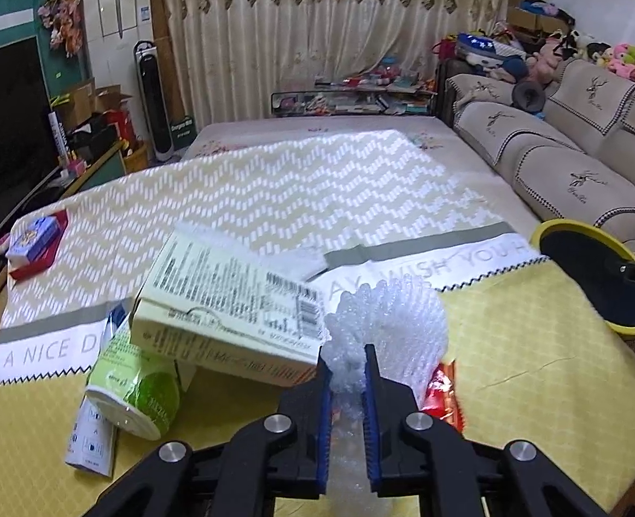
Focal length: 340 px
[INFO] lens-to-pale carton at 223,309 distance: 170 mm
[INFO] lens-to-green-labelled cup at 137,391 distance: 148 mm
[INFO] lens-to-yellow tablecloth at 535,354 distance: 214 mm
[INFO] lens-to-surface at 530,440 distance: 164 mm
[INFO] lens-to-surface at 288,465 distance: 63 mm
